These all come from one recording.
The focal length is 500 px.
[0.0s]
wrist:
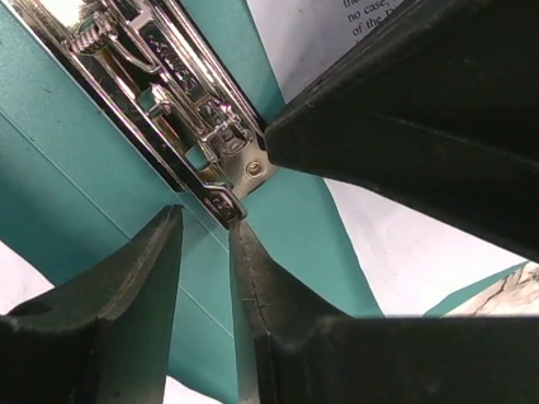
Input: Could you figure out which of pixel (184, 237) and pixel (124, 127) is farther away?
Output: pixel (184, 237)
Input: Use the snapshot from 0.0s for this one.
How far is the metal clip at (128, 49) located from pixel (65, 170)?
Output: roughly 1.6 in
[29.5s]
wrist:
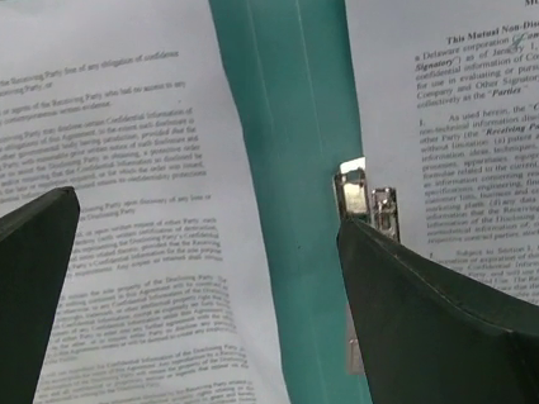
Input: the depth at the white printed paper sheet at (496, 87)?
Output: roughly 8.6 in
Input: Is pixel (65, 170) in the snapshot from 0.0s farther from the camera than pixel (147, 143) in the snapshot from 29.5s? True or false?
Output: false
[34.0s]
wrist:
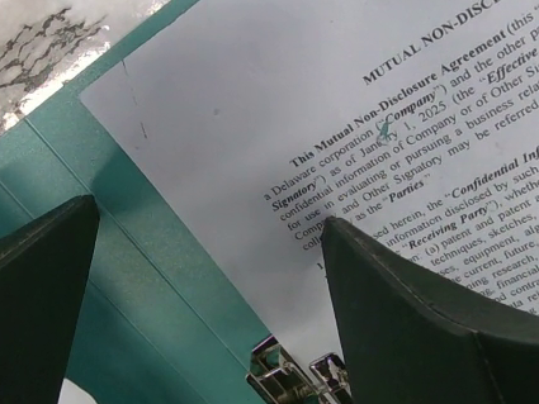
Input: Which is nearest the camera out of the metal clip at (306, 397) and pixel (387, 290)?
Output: pixel (387, 290)
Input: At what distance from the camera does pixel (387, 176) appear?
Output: roughly 5.8 in
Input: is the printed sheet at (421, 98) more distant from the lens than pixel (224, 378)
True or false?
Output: false
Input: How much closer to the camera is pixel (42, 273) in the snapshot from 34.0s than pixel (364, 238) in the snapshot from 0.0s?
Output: 2.7 in
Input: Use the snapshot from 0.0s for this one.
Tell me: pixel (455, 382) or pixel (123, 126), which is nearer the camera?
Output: pixel (455, 382)
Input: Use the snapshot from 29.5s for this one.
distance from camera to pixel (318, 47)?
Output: roughly 8.4 in
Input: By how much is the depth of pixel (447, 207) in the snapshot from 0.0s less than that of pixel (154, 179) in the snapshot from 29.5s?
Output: 5.0 in
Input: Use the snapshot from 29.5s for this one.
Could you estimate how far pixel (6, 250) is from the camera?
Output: roughly 4.2 in
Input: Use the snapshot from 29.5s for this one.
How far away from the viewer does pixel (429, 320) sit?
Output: roughly 3.6 in
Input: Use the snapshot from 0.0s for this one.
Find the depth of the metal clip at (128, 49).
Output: roughly 5.0 in
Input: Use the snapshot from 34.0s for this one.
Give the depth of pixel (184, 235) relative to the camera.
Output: roughly 6.1 in
